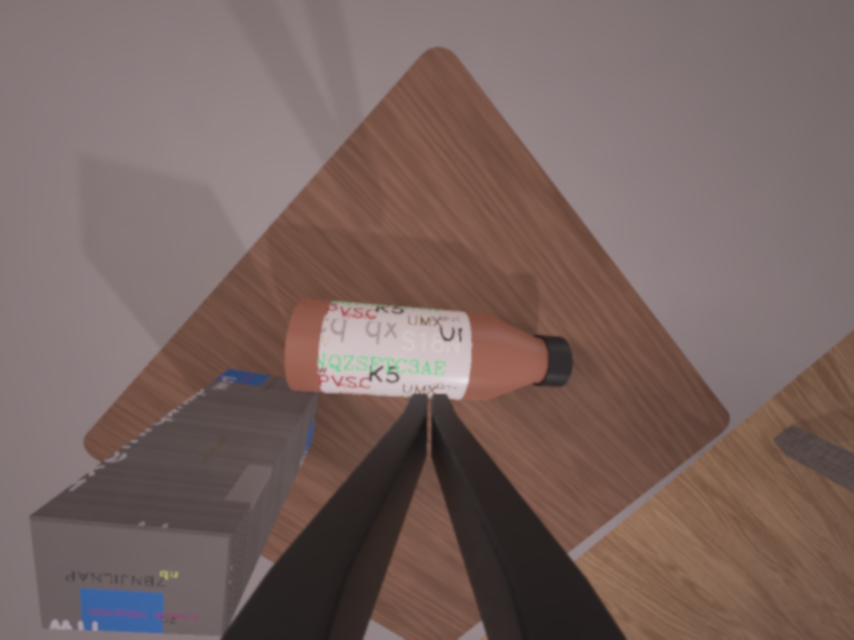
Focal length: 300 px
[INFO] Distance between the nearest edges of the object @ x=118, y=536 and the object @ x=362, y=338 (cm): 1.0
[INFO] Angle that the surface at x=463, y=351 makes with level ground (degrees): 25
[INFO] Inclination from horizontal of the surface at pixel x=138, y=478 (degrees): 90
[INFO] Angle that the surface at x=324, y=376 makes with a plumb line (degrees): 73
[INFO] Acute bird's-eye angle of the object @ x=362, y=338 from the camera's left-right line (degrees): 6
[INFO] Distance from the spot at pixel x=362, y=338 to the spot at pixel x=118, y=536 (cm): 9.7
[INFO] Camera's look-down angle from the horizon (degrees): 75
